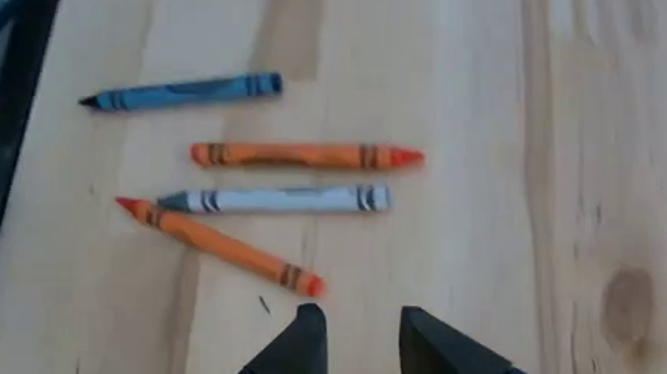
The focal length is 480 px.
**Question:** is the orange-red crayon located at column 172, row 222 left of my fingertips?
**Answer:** yes

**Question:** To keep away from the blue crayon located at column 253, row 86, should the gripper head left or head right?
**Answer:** right

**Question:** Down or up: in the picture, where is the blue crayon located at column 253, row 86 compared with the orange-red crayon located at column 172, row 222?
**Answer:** up

